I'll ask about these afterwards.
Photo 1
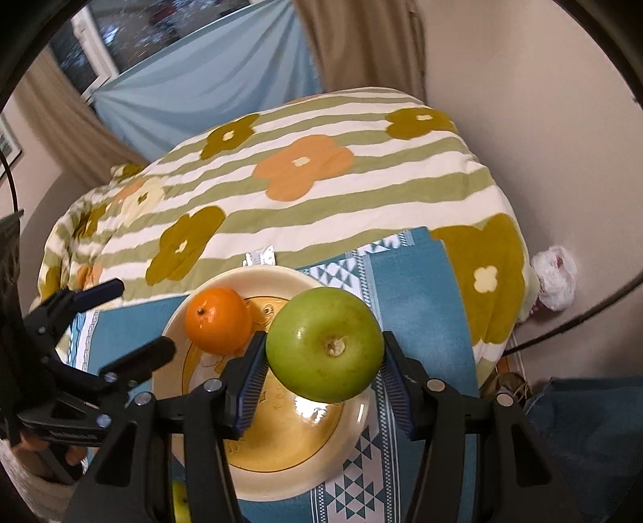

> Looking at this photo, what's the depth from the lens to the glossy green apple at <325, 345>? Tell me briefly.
Close to 9.3 cm.
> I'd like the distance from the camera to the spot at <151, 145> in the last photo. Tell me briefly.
Estimated at 112.3 cm.
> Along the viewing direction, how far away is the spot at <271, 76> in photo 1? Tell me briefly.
97.0 cm.
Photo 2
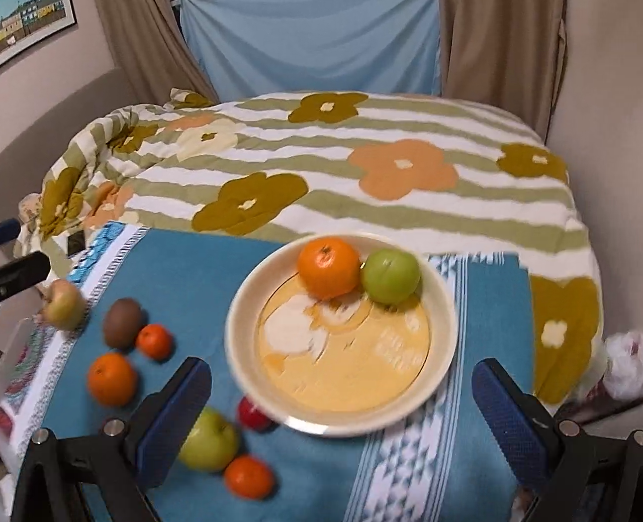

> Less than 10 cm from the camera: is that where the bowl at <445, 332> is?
No
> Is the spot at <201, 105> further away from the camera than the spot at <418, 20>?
Yes
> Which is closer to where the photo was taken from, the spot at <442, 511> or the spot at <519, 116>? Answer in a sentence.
The closer one is the spot at <442, 511>.
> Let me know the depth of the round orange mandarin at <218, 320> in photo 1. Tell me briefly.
Somewhere near 17.9 cm.
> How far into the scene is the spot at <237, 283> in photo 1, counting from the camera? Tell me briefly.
About 22.3 cm.
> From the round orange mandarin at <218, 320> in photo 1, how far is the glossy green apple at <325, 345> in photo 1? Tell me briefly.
Somewhere around 12.0 cm.
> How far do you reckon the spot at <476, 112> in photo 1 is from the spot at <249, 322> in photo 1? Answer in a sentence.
My estimate is 93.9 cm.
